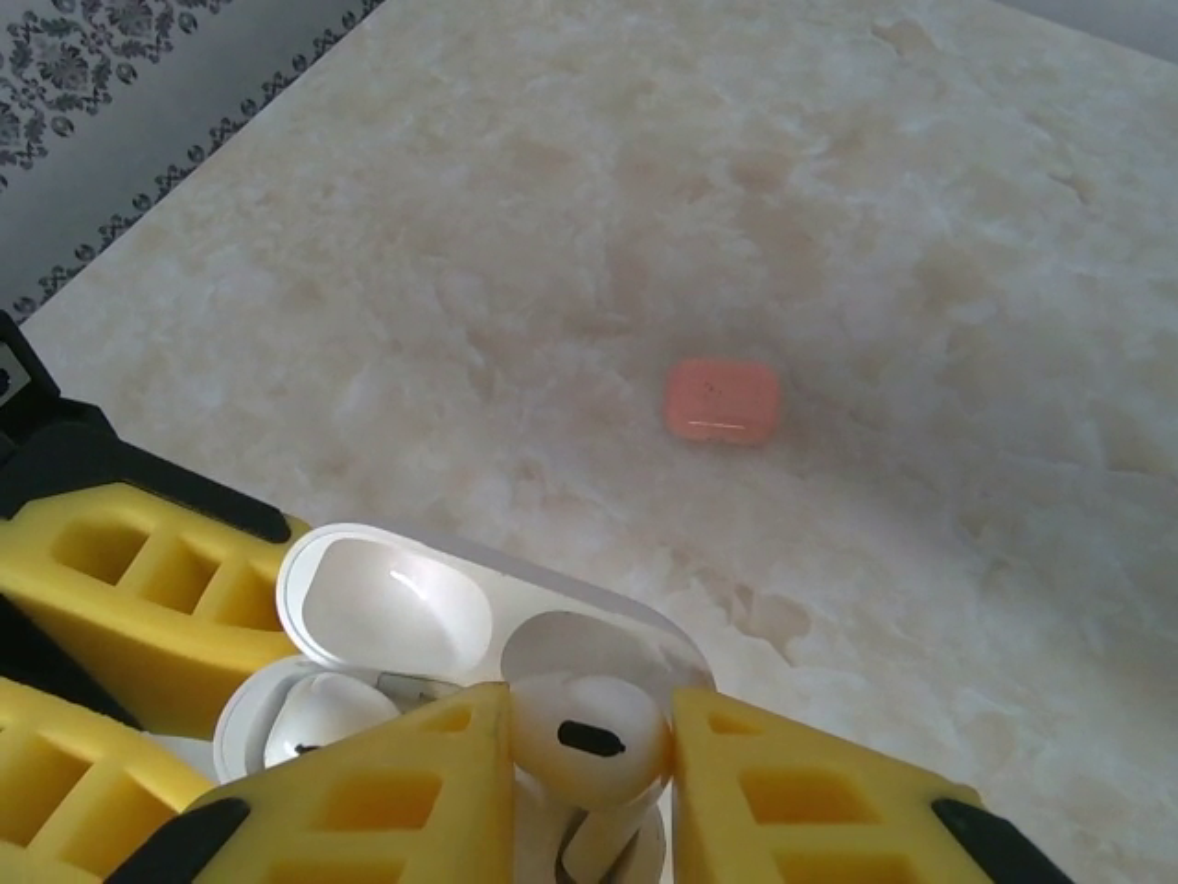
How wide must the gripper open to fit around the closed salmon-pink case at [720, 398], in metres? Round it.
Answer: I'd say 0.06 m.
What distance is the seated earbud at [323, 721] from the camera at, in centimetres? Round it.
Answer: 9 cm, roughly.
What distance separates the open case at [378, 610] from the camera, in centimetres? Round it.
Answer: 9 cm or so.
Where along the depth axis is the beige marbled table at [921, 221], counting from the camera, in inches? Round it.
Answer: Estimated at 17 in.
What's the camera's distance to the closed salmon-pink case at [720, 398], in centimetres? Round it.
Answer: The camera is 38 cm from the closed salmon-pink case at [720, 398].
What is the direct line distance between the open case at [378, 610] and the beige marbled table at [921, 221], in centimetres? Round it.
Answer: They're about 42 cm apart.
